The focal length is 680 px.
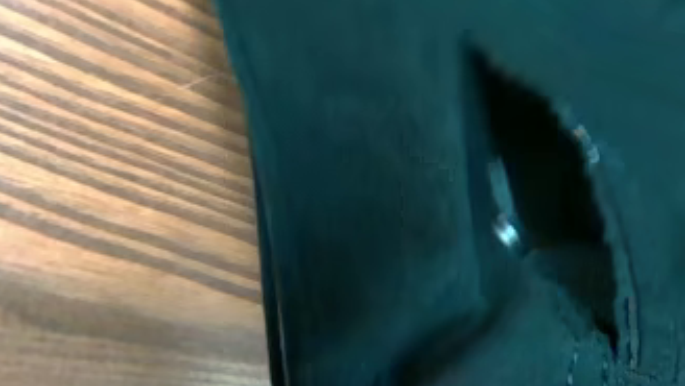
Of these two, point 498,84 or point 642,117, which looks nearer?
point 498,84

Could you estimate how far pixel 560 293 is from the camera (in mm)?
332

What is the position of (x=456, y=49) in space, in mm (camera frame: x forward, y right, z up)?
(307, 51, 64)

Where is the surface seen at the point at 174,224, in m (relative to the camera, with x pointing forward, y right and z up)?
(0.265, -0.066, -0.012)

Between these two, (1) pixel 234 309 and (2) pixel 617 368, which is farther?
(2) pixel 617 368

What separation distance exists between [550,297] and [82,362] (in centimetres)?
21.3

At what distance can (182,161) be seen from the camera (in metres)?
0.264

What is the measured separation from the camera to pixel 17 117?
0.759ft

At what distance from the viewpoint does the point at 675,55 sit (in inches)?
14.64

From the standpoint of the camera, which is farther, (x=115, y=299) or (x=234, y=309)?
(x=234, y=309)

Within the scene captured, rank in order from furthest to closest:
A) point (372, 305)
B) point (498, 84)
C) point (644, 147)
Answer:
point (644, 147) > point (498, 84) > point (372, 305)

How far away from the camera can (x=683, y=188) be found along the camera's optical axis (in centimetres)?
36.3

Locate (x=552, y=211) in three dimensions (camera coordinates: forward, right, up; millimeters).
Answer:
(334, 102, -9)

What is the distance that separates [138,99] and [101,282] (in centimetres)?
7.1

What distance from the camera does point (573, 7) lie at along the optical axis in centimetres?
34.4

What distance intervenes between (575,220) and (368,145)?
121mm

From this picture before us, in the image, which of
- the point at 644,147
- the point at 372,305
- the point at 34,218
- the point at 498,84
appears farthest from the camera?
the point at 644,147

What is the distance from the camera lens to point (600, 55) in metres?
0.346

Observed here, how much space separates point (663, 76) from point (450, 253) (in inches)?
6.60

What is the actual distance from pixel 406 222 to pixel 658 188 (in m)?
0.155

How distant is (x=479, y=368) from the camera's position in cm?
30.4

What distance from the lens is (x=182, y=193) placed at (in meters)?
0.266

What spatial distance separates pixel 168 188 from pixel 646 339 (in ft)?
0.821
